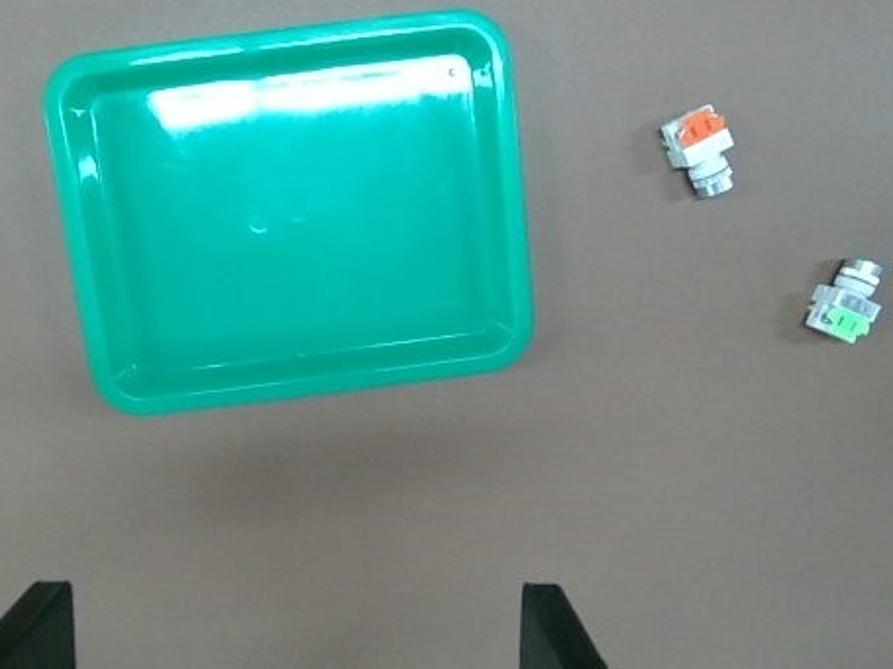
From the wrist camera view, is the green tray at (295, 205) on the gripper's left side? Yes
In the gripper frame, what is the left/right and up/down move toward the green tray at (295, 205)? Left by 1.2 inches and up by 4.2 inches
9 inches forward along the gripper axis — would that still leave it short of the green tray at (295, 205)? Yes
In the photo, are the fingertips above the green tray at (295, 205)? No
